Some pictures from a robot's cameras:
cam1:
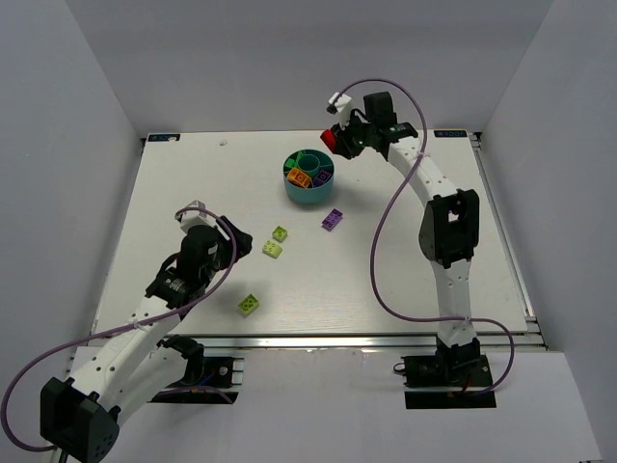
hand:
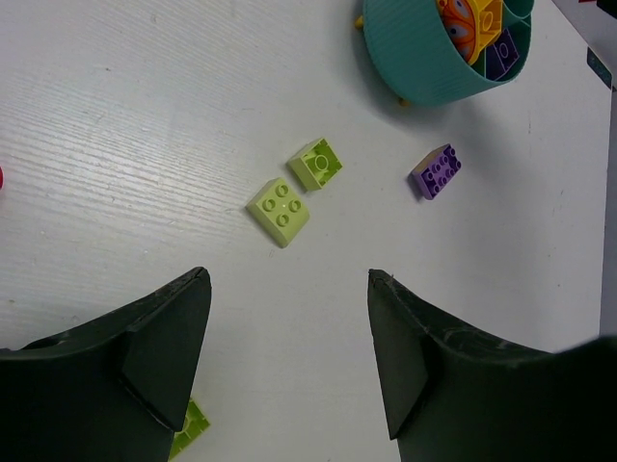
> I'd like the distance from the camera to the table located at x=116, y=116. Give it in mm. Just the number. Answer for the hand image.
249
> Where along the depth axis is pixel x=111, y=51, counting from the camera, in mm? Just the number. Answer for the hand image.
248
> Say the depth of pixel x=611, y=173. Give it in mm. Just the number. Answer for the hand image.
712
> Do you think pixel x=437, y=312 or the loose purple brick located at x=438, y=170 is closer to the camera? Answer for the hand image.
pixel x=437, y=312
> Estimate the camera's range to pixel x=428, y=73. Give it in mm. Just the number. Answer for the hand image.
320
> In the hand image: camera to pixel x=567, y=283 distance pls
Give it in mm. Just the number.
585
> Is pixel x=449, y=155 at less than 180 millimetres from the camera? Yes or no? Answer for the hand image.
No.
